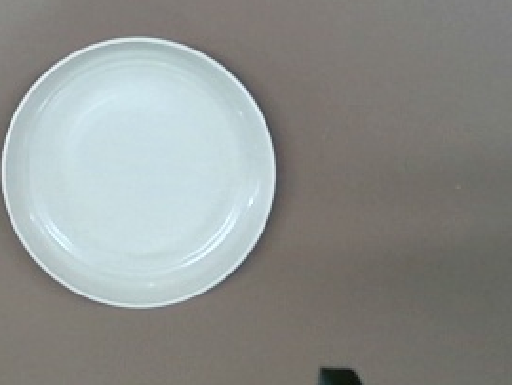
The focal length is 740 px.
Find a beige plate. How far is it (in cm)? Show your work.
Position in the image: (137, 170)
Opposite edges: (0, 172), (276, 172)
Size in the image = 276 - 0 = 276 px
Actual size ≈ 20.0 cm
Distance = focal length * actual size / size in the image = 740 * 20.0 / 276 = 53.6 cm
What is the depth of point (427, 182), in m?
0.548
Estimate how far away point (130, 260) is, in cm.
56.0
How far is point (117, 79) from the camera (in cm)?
54.3
